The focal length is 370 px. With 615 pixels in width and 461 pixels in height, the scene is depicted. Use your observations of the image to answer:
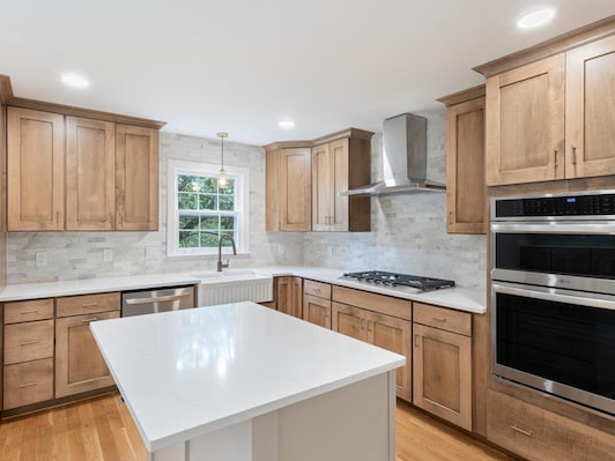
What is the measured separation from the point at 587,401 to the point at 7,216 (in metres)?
4.09

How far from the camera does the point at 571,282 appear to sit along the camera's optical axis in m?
2.04

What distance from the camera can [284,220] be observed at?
448cm

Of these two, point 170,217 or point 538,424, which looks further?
point 170,217

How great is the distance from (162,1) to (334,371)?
1.74 metres

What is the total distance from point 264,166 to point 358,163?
4.26 ft

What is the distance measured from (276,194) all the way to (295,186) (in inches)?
10.9

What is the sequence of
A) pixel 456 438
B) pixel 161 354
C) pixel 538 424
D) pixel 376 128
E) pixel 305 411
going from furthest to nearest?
pixel 376 128, pixel 456 438, pixel 538 424, pixel 161 354, pixel 305 411

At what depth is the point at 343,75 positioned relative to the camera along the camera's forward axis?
253 centimetres

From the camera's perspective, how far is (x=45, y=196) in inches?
121

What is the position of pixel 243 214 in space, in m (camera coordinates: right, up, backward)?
(-0.79, 0.20, -4.56)

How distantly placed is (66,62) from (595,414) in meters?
3.59

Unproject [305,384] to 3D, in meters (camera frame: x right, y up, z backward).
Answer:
(-0.01, -0.49, -1.20)

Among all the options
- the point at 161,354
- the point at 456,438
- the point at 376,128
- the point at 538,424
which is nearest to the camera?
the point at 161,354

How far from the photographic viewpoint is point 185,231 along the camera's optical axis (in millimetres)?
4169

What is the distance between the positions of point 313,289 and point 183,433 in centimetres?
297

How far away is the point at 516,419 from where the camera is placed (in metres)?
2.27

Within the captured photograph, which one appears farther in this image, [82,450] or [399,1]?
[82,450]

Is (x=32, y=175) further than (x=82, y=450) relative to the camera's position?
Yes

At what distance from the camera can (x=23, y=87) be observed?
8.74 ft

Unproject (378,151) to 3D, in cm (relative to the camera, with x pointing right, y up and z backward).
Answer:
(77, 85, -408)

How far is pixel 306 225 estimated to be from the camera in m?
4.35

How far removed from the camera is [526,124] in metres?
2.21
